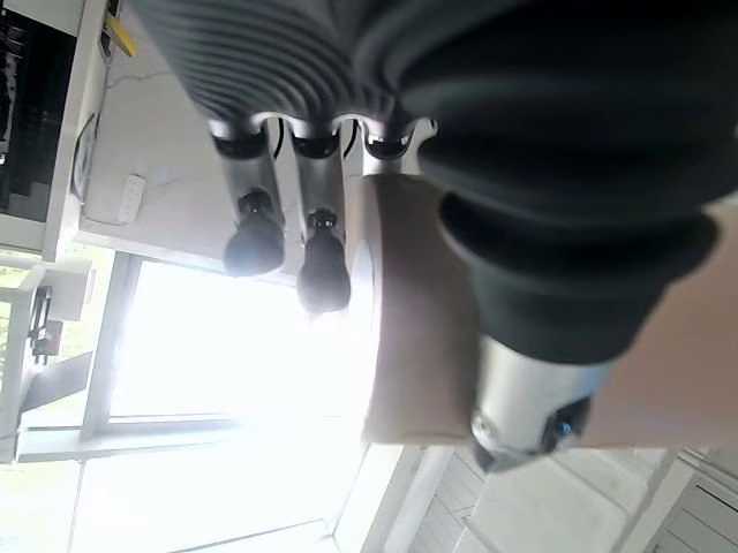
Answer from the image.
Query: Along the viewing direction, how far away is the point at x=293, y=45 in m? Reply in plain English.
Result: The camera is 0.064m from the point at x=293, y=45.
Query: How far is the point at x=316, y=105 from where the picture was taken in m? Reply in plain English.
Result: That's 0.083m.
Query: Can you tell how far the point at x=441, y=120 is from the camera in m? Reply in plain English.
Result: It's about 0.057m away.
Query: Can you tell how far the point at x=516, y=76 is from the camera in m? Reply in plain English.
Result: Close to 0.044m.
